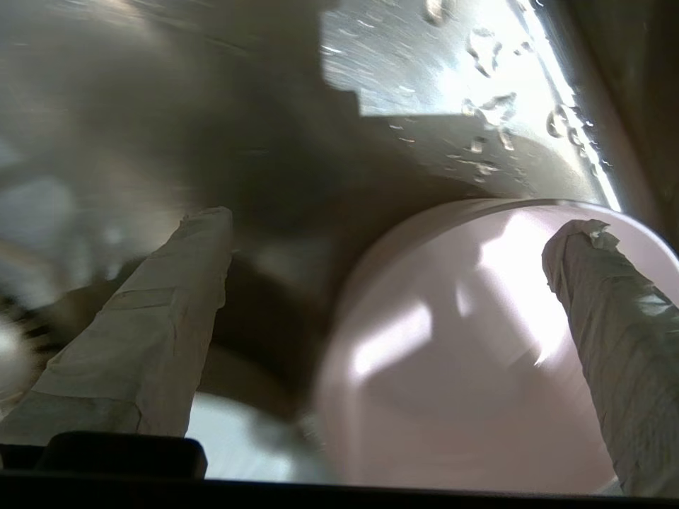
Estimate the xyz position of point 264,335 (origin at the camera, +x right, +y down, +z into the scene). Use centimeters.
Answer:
(-3.2, 3.5, 19.7)

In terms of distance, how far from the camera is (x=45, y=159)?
156mm

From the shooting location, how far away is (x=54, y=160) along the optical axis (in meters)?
0.157

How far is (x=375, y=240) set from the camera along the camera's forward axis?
18.8cm

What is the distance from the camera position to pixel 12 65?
0.479 feet

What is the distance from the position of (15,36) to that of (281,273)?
0.117 metres

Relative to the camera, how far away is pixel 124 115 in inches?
6.21

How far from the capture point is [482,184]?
0.195 meters

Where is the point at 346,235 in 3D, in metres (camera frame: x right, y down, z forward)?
(0.003, -0.008, 0.187)

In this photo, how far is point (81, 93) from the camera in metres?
0.153

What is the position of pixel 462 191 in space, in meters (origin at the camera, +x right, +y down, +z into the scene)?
(0.052, -0.027, 0.191)

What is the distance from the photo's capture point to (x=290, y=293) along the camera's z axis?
19.1cm

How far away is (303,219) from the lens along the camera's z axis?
18.3 cm
